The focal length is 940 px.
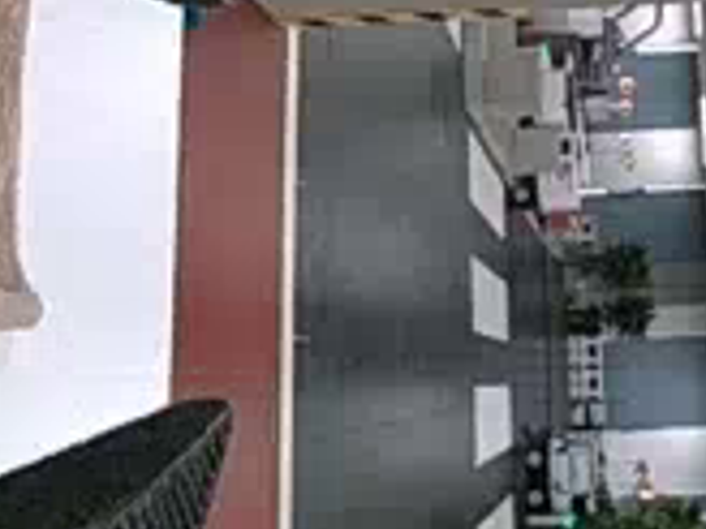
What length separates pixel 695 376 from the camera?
1120.5 cm

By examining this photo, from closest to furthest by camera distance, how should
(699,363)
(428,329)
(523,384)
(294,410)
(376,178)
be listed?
(294,410)
(376,178)
(428,329)
(523,384)
(699,363)

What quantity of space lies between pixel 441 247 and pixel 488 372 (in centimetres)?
183.5

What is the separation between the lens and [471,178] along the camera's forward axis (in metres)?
6.842

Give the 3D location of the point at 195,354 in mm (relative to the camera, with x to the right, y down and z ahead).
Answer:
(-375, 224, 2552)

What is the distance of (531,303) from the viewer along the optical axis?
33.494ft

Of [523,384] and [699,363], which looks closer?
[523,384]

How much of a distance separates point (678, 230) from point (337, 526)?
29.108ft

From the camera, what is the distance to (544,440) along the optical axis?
10.568 meters

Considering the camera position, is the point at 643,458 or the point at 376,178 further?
the point at 643,458

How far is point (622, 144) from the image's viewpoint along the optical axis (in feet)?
36.867

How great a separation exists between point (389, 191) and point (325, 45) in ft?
3.494

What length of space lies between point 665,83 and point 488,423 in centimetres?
603.3

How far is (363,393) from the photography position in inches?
159.02

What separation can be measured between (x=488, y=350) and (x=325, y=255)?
12.721ft

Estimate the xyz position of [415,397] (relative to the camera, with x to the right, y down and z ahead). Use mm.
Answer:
(336, 676, 4881)

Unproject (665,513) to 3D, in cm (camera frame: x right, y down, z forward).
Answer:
(303.1, 246.2, 888.6)

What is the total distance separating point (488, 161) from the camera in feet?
25.323

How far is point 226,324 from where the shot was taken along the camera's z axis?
8.957 feet

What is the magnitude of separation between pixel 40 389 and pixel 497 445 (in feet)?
24.015

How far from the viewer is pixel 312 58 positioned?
3.536m

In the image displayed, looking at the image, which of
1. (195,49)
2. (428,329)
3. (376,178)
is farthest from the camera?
(428,329)

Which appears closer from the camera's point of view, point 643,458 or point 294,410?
point 294,410
